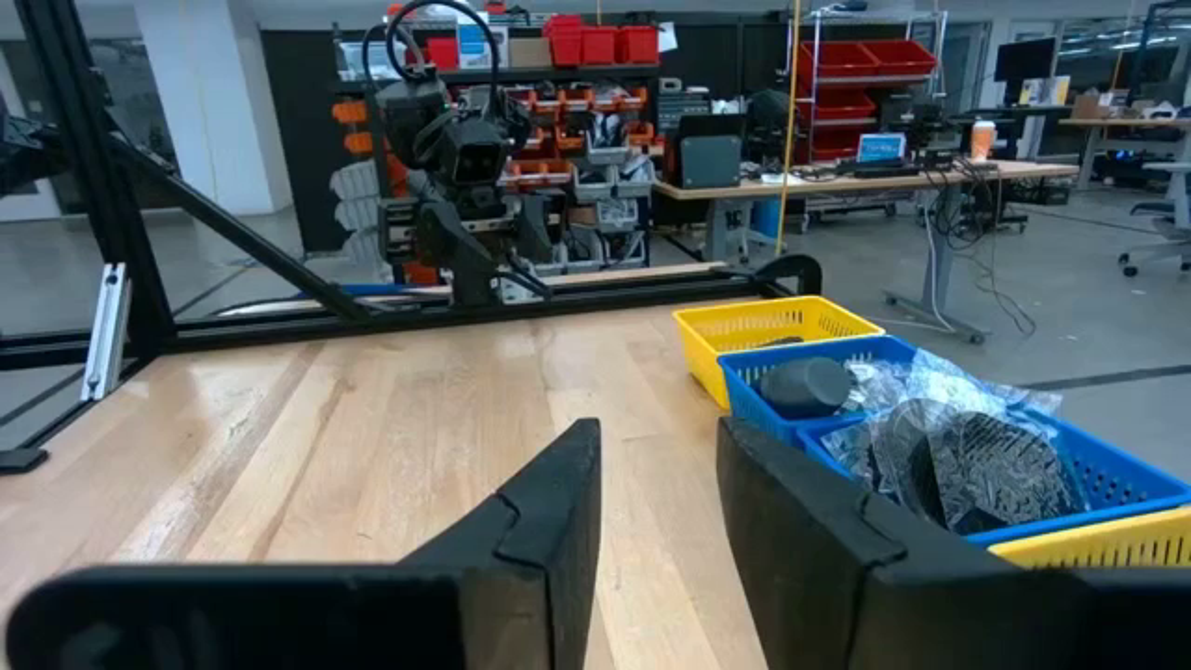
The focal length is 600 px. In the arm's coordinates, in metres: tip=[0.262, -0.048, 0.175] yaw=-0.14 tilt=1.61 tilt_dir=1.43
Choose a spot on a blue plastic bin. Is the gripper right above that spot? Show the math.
Blue plastic bin: pixel (1130, 490)
Where the gripper would land: below the picture
Offset right in the picture ≈ 0.257 m
Offset up in the picture ≈ 0.170 m
Picture right, in the arm's axes = (cos(yaw), sin(yaw)) = (cos(-0.14), sin(-0.14)) = (0.990, -0.140)
Picture up, in the arm's axes = (-sin(yaw), cos(yaw)) = (0.140, 0.990)
Move = offset right · picture right + offset up · picture up = 0.257 · (0.990, -0.140) + 0.170 · (0.140, 0.990) = (0.278, 0.132) m
Goal = tip + move = (0.262, -0.048) + (0.278, 0.132) = (0.540, 0.084) m
Length of the move = √(0.278² + 0.132²) = 0.308 m
Lined up (within 0.02 m)? 0.308 ≥ 0.02, so no
